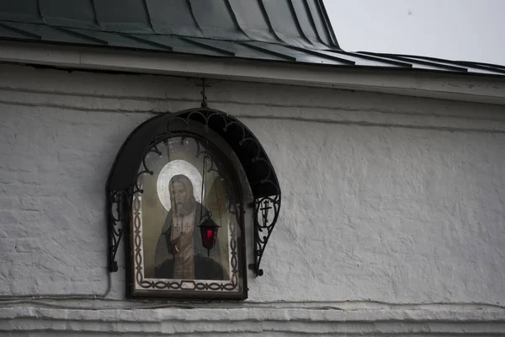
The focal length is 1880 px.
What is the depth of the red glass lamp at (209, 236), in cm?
1209.0
